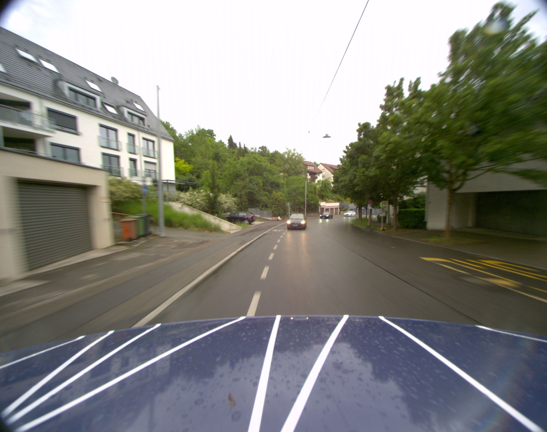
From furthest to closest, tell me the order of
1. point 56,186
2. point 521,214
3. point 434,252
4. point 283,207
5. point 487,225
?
1. point 283,207
2. point 487,225
3. point 521,214
4. point 434,252
5. point 56,186

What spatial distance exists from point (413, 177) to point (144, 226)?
1655cm

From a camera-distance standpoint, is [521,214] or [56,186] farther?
[521,214]

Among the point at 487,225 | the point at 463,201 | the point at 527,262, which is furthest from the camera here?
the point at 463,201

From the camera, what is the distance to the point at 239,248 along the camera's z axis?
9.63 metres

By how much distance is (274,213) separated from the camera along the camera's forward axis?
3241 cm

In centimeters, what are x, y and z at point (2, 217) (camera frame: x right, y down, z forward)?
(-572, 4, 440)

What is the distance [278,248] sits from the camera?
938 centimetres

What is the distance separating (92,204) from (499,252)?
1601 centimetres

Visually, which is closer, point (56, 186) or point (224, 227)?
point (56, 186)

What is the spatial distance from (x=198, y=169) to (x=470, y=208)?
55055 mm

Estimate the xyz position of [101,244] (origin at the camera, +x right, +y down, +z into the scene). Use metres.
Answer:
(-6.26, 1.04, 7.46)

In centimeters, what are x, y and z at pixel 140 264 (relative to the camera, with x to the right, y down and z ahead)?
(-429, 155, 662)

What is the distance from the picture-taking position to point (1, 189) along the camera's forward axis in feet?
14.4

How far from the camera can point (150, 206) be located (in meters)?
13.9

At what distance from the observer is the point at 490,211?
1271cm

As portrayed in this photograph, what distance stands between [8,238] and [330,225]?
23.7 m

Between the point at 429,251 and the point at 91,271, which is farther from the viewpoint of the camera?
the point at 429,251

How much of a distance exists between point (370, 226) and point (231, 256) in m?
19.1

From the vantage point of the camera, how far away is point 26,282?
489 centimetres

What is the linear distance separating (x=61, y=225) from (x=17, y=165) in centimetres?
210

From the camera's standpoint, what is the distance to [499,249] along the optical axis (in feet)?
28.6

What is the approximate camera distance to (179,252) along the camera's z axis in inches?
338
